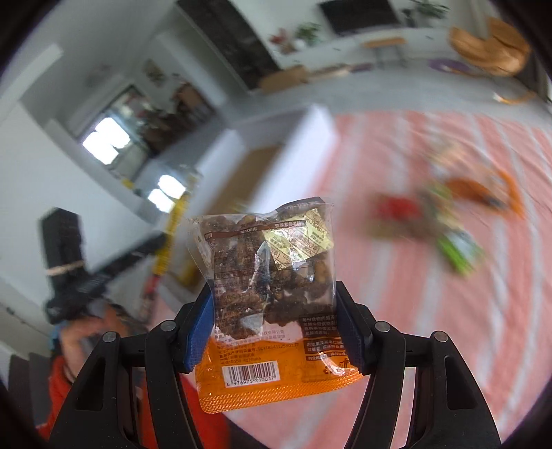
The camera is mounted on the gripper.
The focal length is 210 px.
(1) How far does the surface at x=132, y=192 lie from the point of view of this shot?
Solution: about 2650 millimeters
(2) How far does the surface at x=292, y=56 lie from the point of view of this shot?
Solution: about 2086 millimeters
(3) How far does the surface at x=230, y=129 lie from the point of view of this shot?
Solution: about 600 millimeters
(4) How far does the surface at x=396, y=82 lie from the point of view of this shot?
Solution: about 1320 millimeters
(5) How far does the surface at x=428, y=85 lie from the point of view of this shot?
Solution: about 1097 millimeters
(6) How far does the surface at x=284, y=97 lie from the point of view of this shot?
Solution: about 2196 millimeters
